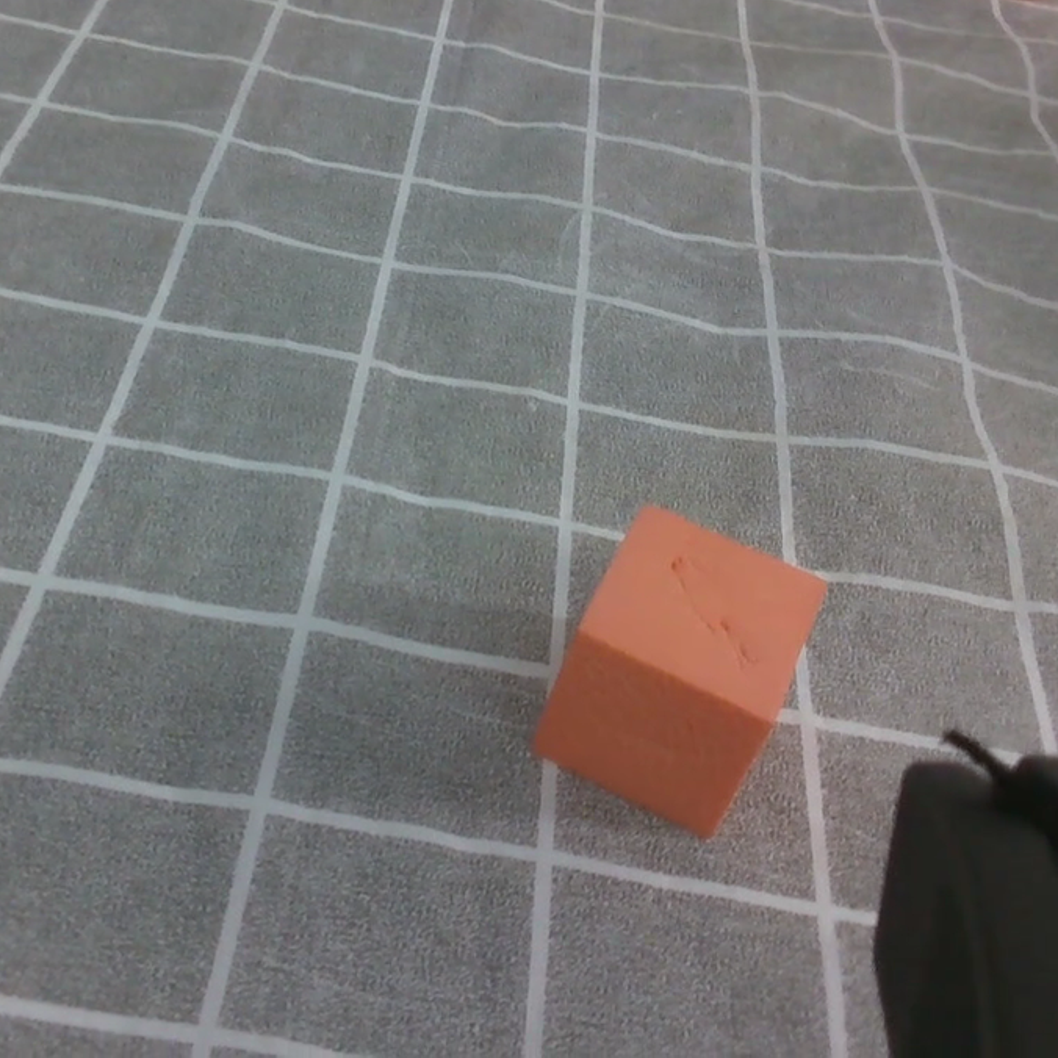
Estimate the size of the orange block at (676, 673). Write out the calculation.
True size ≈ 4.6 cm
Endpoints: (617, 794), (741, 545)
Apparent size = √((741 - 617)² + (794 - 545)²) = 278 px
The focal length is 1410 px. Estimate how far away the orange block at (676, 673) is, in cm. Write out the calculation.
Distance = focal length · true size / apparent size = 1410 · 4.6 / 278 = 23.3 cm
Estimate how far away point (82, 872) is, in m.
0.215
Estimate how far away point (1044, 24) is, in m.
0.508
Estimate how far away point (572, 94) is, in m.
0.416
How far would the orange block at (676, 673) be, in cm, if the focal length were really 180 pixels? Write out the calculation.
Distance = focal length · true size / apparent size = 180 · 4.6 / 278 = 3.0 cm
